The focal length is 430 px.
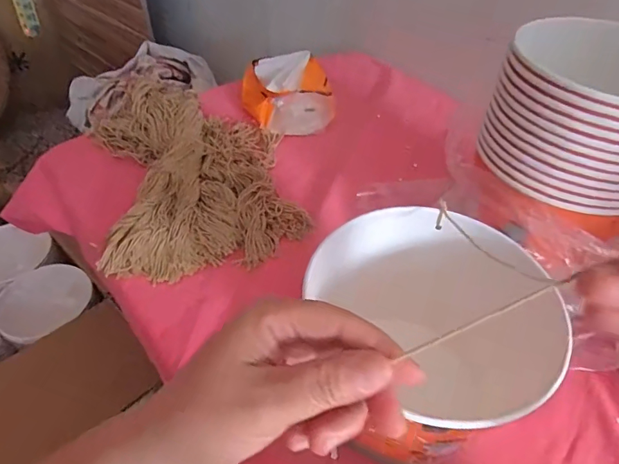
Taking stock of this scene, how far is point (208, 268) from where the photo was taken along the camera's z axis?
455 millimetres

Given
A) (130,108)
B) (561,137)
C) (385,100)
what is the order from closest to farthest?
(561,137) → (130,108) → (385,100)

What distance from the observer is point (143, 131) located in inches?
22.80

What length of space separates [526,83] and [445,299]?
0.593 feet

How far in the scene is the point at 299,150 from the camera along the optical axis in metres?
0.607

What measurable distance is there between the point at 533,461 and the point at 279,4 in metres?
1.141

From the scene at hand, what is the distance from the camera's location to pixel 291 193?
1.778 ft

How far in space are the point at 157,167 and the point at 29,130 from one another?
7.692ft

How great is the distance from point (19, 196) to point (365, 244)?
1.750ft

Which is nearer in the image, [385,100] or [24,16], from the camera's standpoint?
[385,100]

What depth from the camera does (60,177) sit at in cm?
60.0

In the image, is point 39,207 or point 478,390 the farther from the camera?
point 39,207

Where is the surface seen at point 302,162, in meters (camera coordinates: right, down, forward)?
(-0.010, -0.094, 0.589)

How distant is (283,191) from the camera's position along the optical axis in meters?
0.544

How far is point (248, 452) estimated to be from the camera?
0.179m

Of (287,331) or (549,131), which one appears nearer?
(287,331)

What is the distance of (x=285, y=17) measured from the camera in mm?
1156

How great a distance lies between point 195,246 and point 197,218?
3.1 centimetres

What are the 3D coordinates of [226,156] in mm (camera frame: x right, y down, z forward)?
(-101, -92, 527)

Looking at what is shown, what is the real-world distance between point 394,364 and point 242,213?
1.078ft

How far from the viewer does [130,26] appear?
7.705ft

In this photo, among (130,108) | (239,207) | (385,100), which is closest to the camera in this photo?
(239,207)

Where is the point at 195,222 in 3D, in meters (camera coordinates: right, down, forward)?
(-0.123, -0.010, 0.466)
